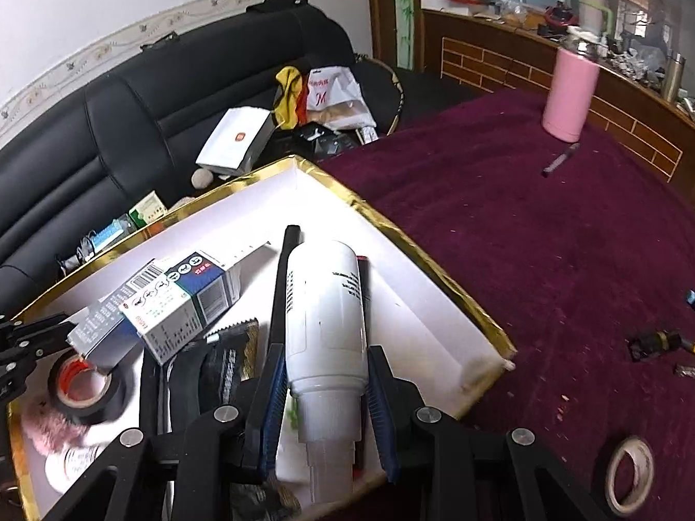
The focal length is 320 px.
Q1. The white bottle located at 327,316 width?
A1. around 2.7 centimetres

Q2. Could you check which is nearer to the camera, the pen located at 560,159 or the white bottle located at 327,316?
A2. the white bottle

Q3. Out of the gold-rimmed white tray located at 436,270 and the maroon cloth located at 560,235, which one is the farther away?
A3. the maroon cloth

